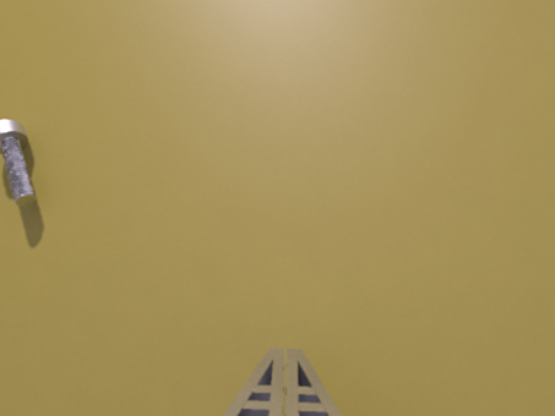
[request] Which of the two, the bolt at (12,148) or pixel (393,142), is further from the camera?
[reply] It would be the bolt at (12,148).
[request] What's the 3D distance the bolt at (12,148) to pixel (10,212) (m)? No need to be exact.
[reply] That's roughly 0.03 m.
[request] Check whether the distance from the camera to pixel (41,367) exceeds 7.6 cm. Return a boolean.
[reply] true
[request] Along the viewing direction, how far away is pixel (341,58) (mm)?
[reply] The camera is 194 mm from pixel (341,58).
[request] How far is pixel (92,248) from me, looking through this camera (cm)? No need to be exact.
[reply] Maybe 19 cm.
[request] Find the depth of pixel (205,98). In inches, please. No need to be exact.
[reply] Roughly 8 in from the viewpoint.
